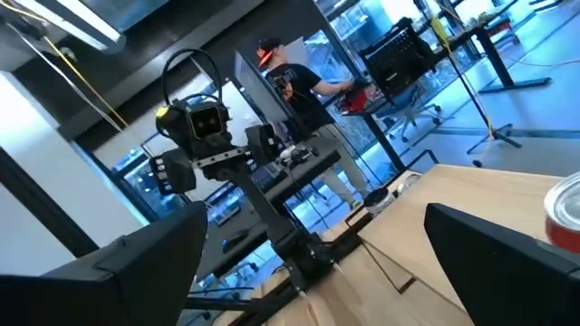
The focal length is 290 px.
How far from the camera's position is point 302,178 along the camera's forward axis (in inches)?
44.70

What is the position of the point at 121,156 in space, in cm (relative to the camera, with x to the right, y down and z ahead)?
(-208.0, -8.3, 348.5)

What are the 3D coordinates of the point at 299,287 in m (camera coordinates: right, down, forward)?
(0.008, 0.309, 0.728)

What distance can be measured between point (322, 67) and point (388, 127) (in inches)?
43.52

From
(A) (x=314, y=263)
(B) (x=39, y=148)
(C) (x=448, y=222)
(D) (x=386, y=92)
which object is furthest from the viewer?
(B) (x=39, y=148)

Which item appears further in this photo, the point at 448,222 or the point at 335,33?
the point at 335,33

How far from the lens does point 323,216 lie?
3.089 m

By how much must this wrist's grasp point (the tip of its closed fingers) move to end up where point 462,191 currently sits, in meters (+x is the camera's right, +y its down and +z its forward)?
(0.232, 0.023, 0.317)

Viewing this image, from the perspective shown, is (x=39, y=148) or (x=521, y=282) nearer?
(x=521, y=282)

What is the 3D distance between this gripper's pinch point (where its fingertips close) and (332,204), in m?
3.146

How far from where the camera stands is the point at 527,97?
2.532m

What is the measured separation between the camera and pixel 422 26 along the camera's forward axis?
2.369m

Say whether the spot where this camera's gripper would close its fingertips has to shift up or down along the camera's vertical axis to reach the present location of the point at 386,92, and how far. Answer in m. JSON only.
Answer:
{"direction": "up", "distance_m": 0.571}

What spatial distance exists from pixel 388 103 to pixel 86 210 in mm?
3269

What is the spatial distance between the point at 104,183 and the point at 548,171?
13.061 ft

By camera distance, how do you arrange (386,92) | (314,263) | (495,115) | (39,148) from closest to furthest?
(314,263) < (386,92) < (495,115) < (39,148)

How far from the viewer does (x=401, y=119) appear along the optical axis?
3.574m

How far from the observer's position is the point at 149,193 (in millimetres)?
3637

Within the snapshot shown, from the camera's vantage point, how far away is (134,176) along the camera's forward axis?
3567mm

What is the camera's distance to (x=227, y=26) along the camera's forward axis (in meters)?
3.414

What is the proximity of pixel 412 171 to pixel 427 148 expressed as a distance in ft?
7.414

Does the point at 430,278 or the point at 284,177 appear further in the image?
the point at 284,177

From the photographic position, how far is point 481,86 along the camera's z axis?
127.78 inches

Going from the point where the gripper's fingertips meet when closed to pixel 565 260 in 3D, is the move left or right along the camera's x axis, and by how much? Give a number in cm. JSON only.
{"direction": "right", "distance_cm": 5.0}

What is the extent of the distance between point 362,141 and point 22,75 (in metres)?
3.884

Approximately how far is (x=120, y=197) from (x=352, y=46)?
333.4cm

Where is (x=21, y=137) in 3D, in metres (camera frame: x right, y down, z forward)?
(-2.855, -0.270, 3.021)
